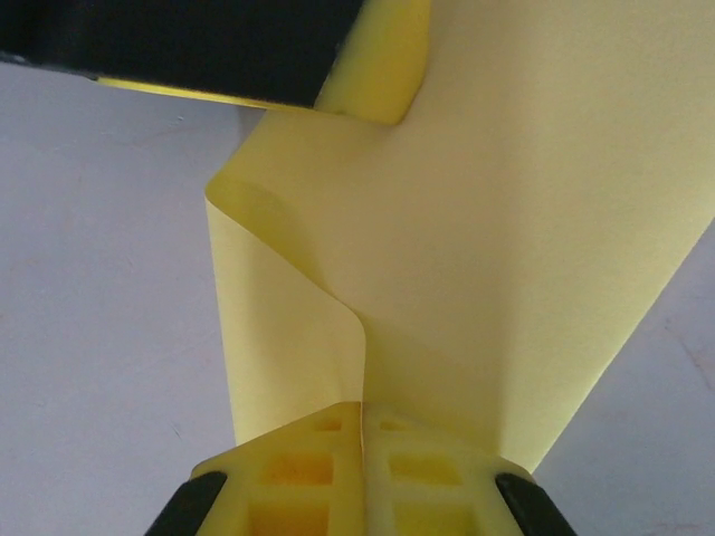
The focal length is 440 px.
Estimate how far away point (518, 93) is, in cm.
9.4
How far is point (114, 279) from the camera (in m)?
0.131
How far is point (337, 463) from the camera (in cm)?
6.8
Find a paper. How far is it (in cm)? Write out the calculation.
Pixel: (499, 233)
Endpoints: (211, 234), (699, 234)
Size in pixels = 699 − 211 = 488 px
True size ≈ 10.9 cm
Distance = focal length × true size / size in pixels = 440 × 10.9 / 488 = 9.8 cm
